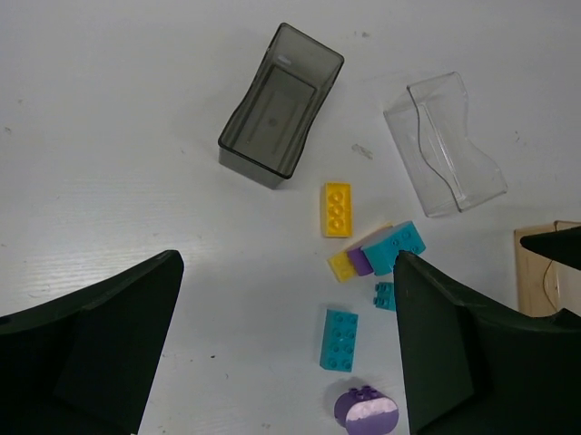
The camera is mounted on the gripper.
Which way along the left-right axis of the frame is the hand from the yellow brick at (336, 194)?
left
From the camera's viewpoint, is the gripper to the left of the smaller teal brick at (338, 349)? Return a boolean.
True
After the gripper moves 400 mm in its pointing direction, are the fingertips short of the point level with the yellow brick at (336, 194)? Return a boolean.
False
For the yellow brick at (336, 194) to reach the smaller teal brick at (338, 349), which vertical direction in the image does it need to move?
down
